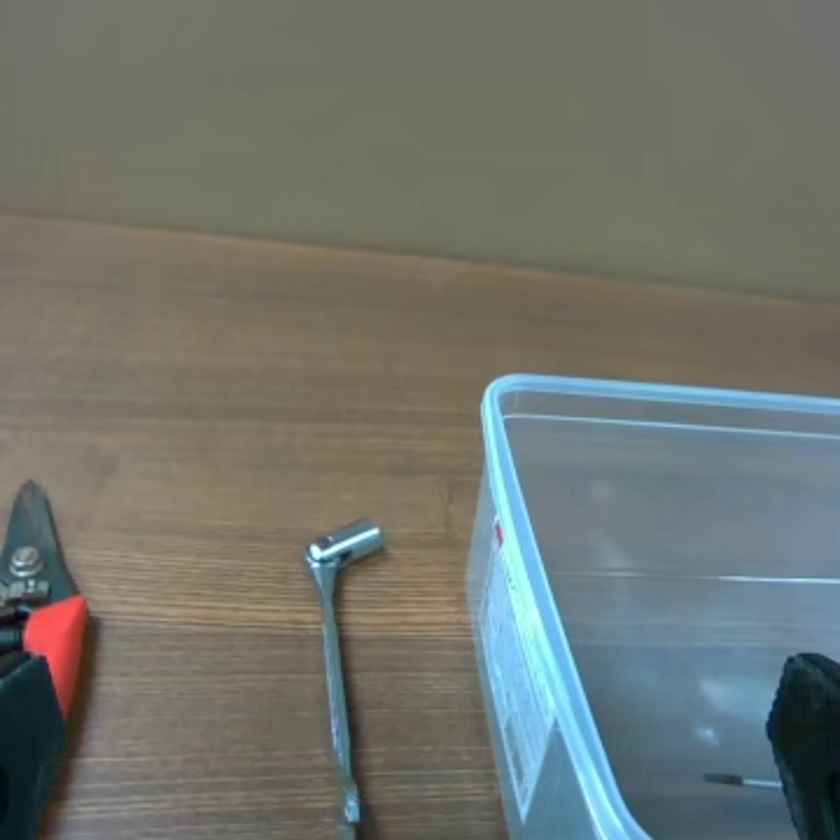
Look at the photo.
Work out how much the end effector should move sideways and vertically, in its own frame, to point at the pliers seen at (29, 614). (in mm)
left: 142, then down: 111

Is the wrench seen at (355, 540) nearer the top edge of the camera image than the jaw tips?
yes

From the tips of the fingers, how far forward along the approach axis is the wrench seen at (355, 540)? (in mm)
201

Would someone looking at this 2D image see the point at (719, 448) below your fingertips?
no

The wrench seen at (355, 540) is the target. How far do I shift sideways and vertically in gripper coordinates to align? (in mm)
left: 28, then down: 117

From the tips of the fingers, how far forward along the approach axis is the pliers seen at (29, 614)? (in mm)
144

